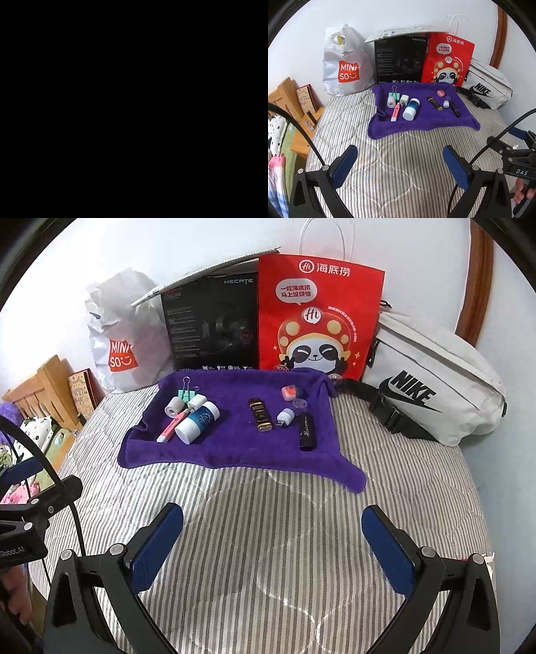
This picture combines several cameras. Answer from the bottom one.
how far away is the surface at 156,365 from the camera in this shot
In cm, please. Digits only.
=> 43.4
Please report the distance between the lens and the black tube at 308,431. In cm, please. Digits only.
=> 33.0
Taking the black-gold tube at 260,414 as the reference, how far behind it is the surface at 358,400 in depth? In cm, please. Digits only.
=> 5.4
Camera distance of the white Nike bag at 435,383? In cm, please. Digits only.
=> 28.7
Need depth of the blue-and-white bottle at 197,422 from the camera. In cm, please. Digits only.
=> 31.9
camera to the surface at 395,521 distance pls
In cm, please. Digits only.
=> 23.5
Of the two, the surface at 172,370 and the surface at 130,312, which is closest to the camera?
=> surface at 130,312
